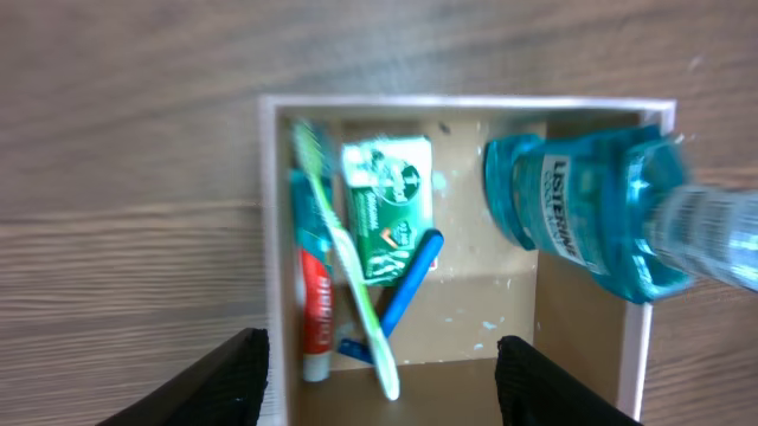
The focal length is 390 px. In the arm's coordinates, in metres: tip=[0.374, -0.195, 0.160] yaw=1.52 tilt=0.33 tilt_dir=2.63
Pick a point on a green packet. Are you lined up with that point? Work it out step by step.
Green packet: at (385, 161)
Where the gripper would land: (344, 234)
Offset right in the picture ~ 0.025 m
Offset up in the picture ~ 0.043 m
Picture right, in the arm's axes = (cos(yaw), sin(yaw)) = (cos(1.52), sin(1.52)) = (0.051, 0.999)
Picture up, in the arm's axes = (-sin(yaw), cos(yaw)) = (-0.999, 0.051)
Move = offset right * picture right + offset up * picture up = 0.025 * (0.051, 0.999) + 0.043 * (-0.999, 0.051) = (-0.042, 0.027) m
Goal = tip + move = (0.374, -0.195) + (-0.042, 0.027) = (0.332, -0.168) m
Length of the move = sqrt((-0.042)**2 + 0.027**2) = 0.050 m
Lined up (within 0.02 m)? 0.050 >= 0.02, so no
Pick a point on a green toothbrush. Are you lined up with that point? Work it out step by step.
Green toothbrush: at (309, 152)
Where the gripper would land: (344, 234)
Offset right in the picture ~ -0.018 m
Offset up in the picture ~ 0.048 m
Picture right, in the arm's axes = (cos(yaw), sin(yaw)) = (cos(1.52), sin(1.52)) = (0.051, 0.999)
Picture up, in the arm's axes = (-sin(yaw), cos(yaw)) = (-0.999, 0.051)
Move = offset right * picture right + offset up * picture up = -0.018 * (0.051, 0.999) + 0.048 * (-0.999, 0.051) = (-0.049, -0.016) m
Goal = tip + move = (0.374, -0.195) + (-0.049, -0.016) = (0.325, -0.211) m
Length of the move = sqrt((-0.049)**2 + (-0.016)**2) = 0.052 m
Lined up (within 0.02 m)? 0.052 >= 0.02, so no
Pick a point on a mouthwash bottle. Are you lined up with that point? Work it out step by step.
Mouthwash bottle: at (590, 194)
Where the gripper would land: (344, 234)
Offset right in the picture ~ 0.099 m
Offset up in the picture ~ 0.032 m
Picture right, in the arm's axes = (cos(yaw), sin(yaw)) = (cos(1.52), sin(1.52)) = (0.051, 0.999)
Picture up, in the arm's axes = (-sin(yaw), cos(yaw)) = (-0.999, 0.051)
Move = offset right * picture right + offset up * picture up = 0.099 * (0.051, 0.999) + 0.032 * (-0.999, 0.051) = (-0.027, 0.101) m
Goal = tip + move = (0.374, -0.195) + (-0.027, 0.101) = (0.347, -0.094) m
Length of the move = sqrt((-0.027)**2 + 0.101**2) = 0.105 m
Lined up (within 0.02 m)? 0.105 >= 0.02, so no
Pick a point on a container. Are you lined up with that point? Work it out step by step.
Container: at (501, 290)
Where the gripper would land: (344, 234)
Offset right in the picture ~ 0.117 m
Offset up in the picture ~ -0.052 m
Picture right, in the arm's axes = (cos(yaw), sin(yaw)) = (cos(1.52), sin(1.52)) = (0.051, 0.999)
Picture up, in the arm's axes = (-sin(yaw), cos(yaw)) = (-0.999, 0.051)
Move = offset right * picture right + offset up * picture up = 0.117 * (0.051, 0.999) + (-0.052) * (-0.999, 0.051) = (0.058, 0.114) m
Goal = tip + move = (0.374, -0.195) + (0.058, 0.114) = (0.432, -0.081) m
Length of the move = sqrt(0.058**2 + 0.114**2) = 0.128 m
Lined up (within 0.02 m)? 0.128 >= 0.02, so no
